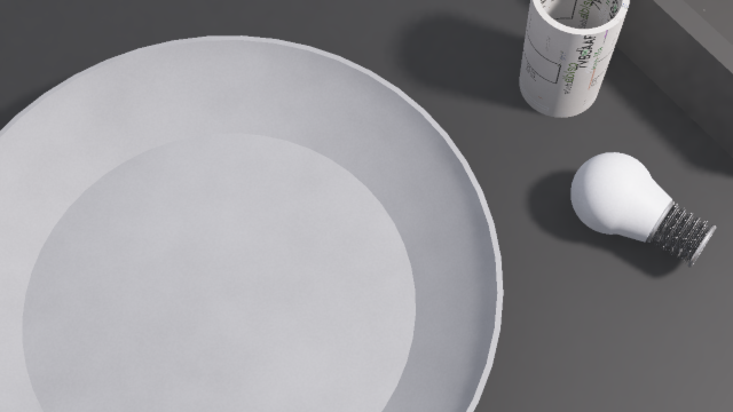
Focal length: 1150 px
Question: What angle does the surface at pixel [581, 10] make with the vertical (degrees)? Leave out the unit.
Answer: 1

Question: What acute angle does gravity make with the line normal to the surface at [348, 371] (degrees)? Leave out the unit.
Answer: 0

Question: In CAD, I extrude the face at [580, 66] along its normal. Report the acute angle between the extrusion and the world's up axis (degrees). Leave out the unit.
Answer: 89

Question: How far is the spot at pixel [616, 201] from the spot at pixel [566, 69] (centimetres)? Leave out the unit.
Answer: 4.9

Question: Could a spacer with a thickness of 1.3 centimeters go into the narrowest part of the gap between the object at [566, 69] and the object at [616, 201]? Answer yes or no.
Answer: Yes

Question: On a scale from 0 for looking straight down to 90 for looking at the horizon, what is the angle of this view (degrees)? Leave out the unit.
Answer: 26

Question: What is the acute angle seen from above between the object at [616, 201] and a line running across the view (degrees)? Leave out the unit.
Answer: 36

